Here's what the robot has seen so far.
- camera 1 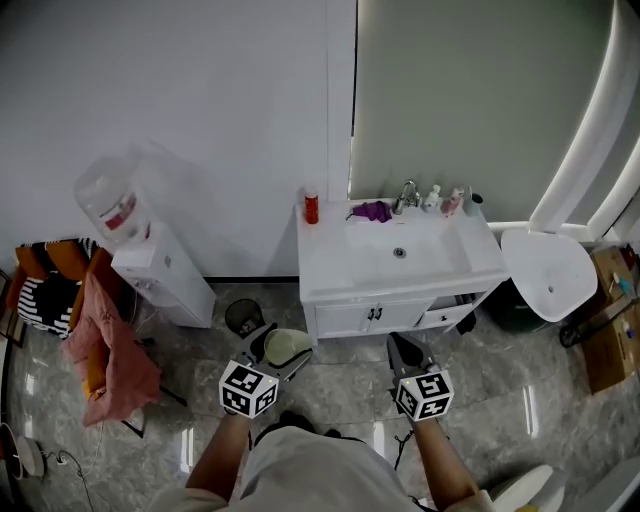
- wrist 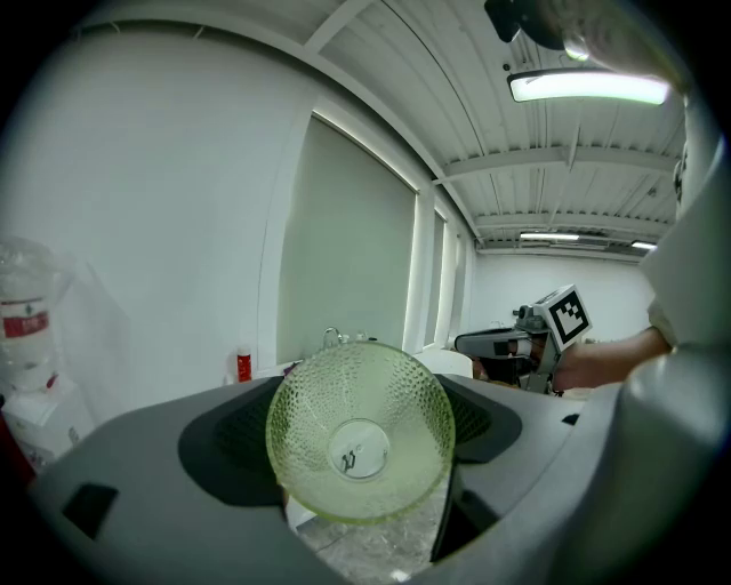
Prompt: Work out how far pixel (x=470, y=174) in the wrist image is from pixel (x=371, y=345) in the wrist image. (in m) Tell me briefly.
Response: Somewhere around 2.46 metres.

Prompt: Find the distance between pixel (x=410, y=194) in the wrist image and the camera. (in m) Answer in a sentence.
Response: It's 1.95 metres away.

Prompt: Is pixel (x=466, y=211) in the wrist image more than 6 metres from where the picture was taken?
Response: No

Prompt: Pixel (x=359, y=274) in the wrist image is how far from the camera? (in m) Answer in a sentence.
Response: I'd say 1.45 metres.

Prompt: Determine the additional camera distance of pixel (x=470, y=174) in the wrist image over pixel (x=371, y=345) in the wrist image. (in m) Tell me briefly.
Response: About 1.55 metres further away.

